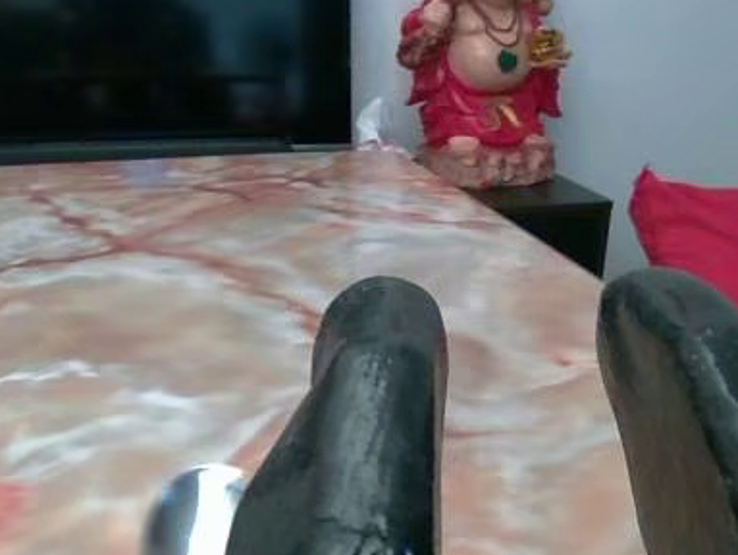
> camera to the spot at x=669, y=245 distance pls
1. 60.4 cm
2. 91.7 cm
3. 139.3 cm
2
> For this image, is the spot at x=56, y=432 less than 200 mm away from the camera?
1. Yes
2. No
2
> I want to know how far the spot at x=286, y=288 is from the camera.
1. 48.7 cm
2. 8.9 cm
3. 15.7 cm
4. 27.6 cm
1
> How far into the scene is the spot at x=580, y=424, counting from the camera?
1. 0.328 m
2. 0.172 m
1
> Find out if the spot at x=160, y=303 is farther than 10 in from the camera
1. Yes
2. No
1
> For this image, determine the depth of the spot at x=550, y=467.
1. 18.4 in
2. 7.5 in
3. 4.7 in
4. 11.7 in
4
